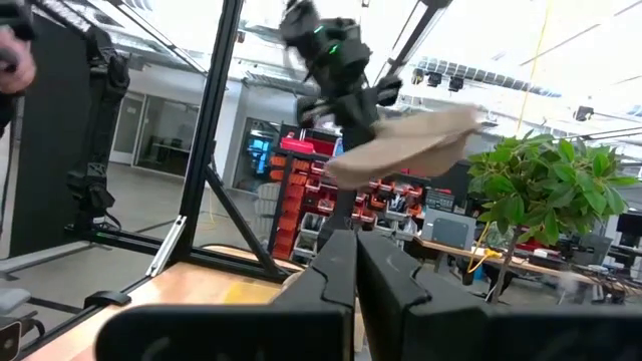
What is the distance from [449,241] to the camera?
202.8cm

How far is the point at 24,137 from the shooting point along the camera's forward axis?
1.77 meters

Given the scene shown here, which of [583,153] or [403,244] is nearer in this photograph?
[583,153]

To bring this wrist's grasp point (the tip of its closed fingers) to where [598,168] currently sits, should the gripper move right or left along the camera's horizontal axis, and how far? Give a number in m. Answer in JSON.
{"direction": "right", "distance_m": 0.357}

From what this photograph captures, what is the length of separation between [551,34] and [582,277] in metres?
2.23

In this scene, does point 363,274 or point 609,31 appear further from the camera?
point 609,31

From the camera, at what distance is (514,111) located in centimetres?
375.2

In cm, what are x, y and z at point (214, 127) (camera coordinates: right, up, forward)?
(-23.9, 11.7, 71.9)

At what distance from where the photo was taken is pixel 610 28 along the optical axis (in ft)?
9.27

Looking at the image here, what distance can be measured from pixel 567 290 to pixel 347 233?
108.38 inches

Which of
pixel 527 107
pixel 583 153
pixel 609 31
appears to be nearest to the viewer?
pixel 583 153

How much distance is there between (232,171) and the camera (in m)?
4.43

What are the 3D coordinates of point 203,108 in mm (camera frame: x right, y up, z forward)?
(-258, 156, 703)

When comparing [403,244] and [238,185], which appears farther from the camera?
[238,185]

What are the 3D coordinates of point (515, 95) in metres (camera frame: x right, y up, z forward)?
(2.197, 0.974, 3.699)

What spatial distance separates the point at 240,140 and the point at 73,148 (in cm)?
241.1

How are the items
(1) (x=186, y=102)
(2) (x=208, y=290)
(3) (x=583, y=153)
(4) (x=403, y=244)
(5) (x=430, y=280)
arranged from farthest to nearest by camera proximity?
1. (1) (x=186, y=102)
2. (4) (x=403, y=244)
3. (2) (x=208, y=290)
4. (3) (x=583, y=153)
5. (5) (x=430, y=280)

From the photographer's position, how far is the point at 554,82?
136.73 inches

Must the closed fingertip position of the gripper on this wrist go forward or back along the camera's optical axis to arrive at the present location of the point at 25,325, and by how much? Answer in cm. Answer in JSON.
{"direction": "forward", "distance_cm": 25.5}

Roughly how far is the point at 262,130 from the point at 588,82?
3773 millimetres

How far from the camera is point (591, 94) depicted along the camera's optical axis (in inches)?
139.00

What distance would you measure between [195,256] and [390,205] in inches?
60.87

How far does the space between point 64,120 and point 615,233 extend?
480.9 cm

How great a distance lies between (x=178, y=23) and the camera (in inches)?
148.28

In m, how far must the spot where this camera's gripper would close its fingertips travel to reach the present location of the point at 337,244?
0.02

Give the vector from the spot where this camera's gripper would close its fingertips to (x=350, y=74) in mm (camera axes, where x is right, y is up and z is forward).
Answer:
(30, 172, 361)

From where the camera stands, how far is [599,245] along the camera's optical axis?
2.36 meters
